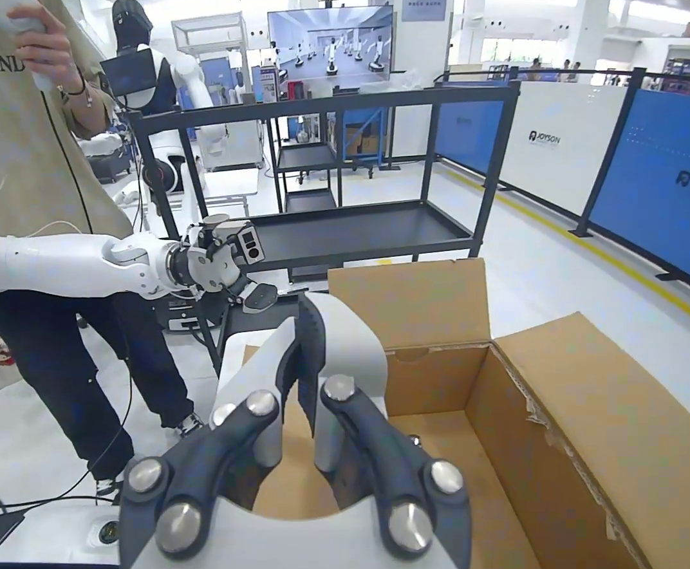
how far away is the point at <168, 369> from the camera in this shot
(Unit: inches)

Roughly 33.5 in.

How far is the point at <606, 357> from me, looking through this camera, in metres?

Roughly 0.379 m.

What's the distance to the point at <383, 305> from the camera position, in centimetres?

Roughly 44.4 cm.

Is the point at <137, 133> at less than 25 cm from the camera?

No.

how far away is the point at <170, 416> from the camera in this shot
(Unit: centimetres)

Roughly 88.1 cm.

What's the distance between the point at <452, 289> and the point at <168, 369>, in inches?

Roughly 32.2 in.

